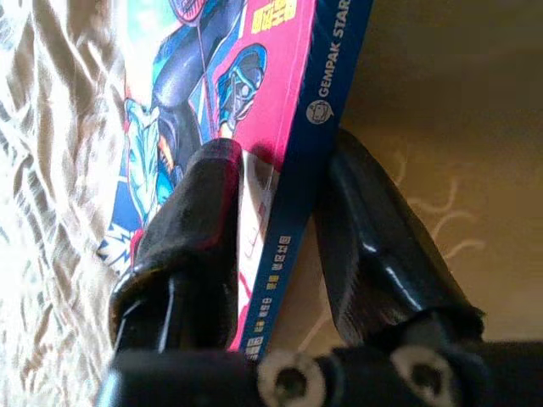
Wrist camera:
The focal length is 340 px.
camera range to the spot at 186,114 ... 14.8 cm
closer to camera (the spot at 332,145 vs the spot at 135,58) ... the spot at 332,145
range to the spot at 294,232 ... 9.0 cm
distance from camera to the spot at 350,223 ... 6.2 cm
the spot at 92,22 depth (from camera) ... 18.8 cm
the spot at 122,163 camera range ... 21.4 cm
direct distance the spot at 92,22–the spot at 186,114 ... 9.7 cm
